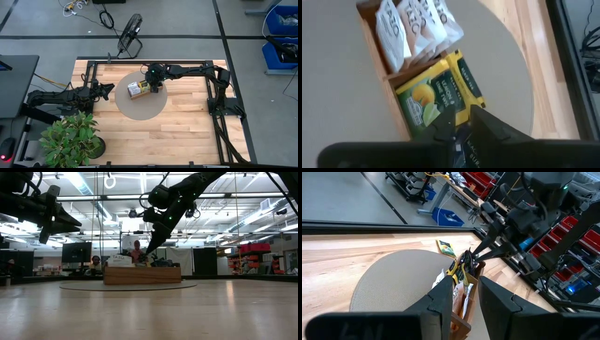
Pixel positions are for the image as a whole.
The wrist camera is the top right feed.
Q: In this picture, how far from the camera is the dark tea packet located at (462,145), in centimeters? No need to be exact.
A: ~13 cm
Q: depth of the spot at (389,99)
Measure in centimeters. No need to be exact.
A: ~15 cm
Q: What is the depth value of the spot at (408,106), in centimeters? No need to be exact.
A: ~17 cm
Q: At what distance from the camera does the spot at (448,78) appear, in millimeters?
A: ~153 mm
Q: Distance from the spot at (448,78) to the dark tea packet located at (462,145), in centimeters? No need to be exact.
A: ~6 cm
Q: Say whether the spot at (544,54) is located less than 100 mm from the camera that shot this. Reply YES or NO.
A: NO
